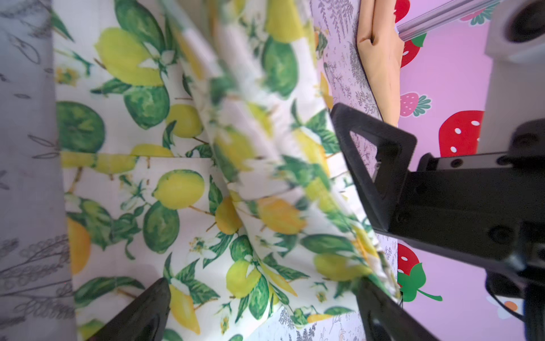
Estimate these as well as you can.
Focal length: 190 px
Tell me by how much point <416, 84> is farther from the camera than point <100, 246>. Round it.

Roughly 45 cm

Point <437, 100> nearer to the lens than point <373, 112>? Reply YES or NO.

NO

Camera-to-point <159, 185> range? Round it.

Roughly 10 cm

In terms of distance from the camera, does point <173, 164> exceed point <249, 262>? Reply YES or NO.

NO

What's the straight distance from point <173, 164> over to point <437, 100>? Round it.

Roughly 67 cm

Determine the distance from point <373, 112> to point <159, 185>. Round it.

Roughly 39 cm

